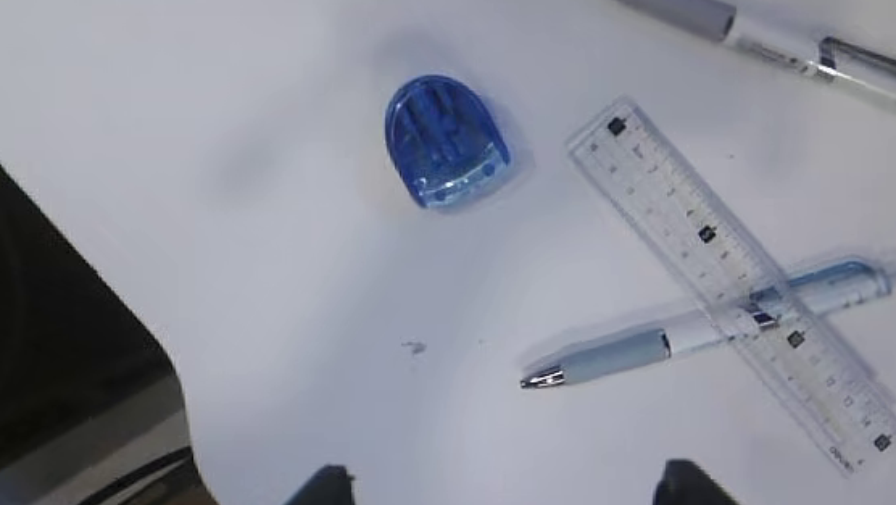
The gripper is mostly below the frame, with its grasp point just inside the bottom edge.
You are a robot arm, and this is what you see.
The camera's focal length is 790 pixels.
> The gripper needs to line up with the blue pencil sharpener; what side-to-side move does that take? Give it in mm. No need to be exact. Positive means right.
-14
> The blue pencil sharpener: how far in front of the fingers, along the direction the hand points? Give it in mm. No need to be exact.
160
> Gripper aimed at the ruler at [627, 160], within 30 millimeters? Reply YES or NO.
NO
> How much more must the gripper move forward for its fingers to be level with the grey pen at [888, 83]? Give it in mm. No need to be exact.
178
> is the grey pen at [888, 83] more right than the gripper fingers
Reply YES or NO.
YES
